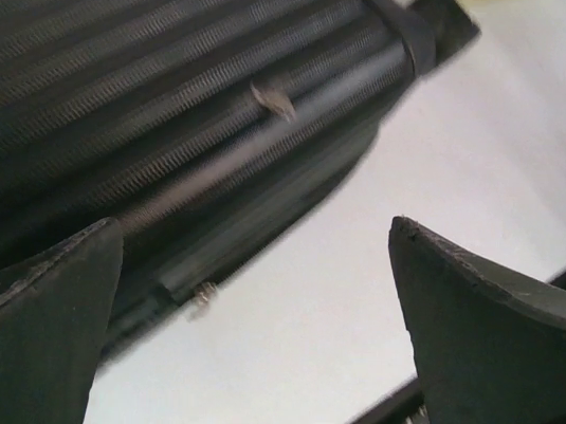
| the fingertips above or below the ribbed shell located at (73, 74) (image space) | below |
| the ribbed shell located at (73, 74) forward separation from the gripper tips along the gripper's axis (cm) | 7.3 |
